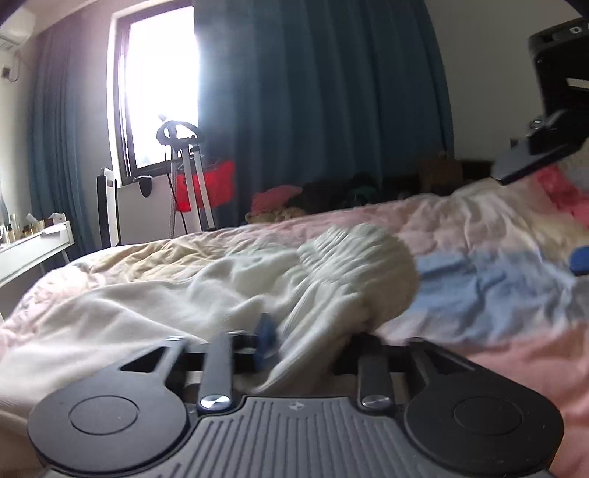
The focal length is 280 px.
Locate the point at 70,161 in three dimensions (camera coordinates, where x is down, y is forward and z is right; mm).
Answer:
(-632, 1273, -1505)

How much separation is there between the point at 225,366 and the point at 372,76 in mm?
1917

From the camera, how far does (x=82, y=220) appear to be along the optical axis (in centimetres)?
141.4

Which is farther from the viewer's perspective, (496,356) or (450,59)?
(450,59)

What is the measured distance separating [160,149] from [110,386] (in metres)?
1.903

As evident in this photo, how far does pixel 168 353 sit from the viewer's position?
0.081m

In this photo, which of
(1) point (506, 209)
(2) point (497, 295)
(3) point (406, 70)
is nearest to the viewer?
(2) point (497, 295)

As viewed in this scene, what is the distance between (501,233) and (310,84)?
147.2cm

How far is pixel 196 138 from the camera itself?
110.9 cm

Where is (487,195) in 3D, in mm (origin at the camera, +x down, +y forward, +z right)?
(-157, 568, 485)

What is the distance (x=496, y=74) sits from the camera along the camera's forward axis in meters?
1.070

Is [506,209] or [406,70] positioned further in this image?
[406,70]

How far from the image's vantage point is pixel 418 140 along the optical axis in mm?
1656

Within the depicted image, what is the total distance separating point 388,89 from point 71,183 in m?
2.216

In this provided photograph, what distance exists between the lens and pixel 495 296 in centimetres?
22.4

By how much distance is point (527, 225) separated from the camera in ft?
1.329

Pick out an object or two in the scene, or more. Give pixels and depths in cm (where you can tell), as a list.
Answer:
- red chair [210,183]: 121.4 cm
- cream knit sweater [206,294]
- blue curtain [324,92]: 148.1 cm
- pastel bed cover [478,287]
- white desk [33,250]
- stuffed toy [331,198]: 129.3 cm

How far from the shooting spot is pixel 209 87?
134.4 centimetres
